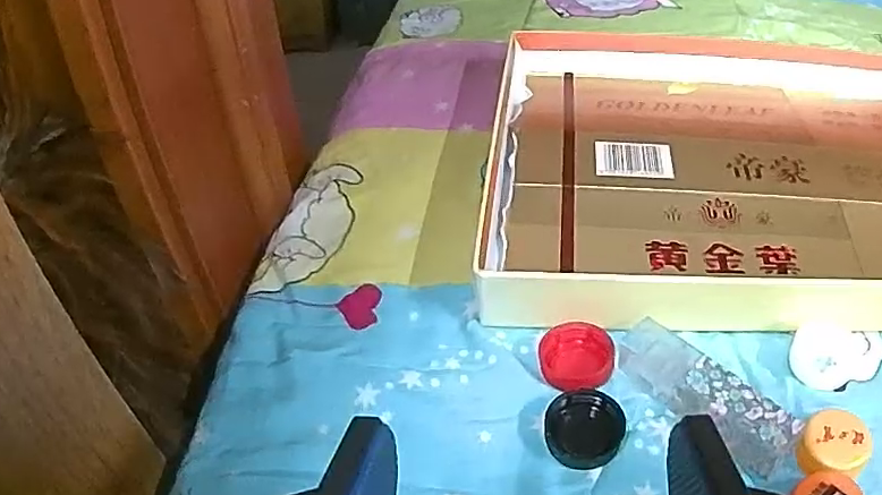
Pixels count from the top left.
If you push the black cap at (x=584, y=424) toward the centre of the photo, on which side of it are you, left or right?
A: left
B: right

B

Rotating the image by a full turn, which half holds the red cap at (x=577, y=352), left or right?
A: left
B: right

B

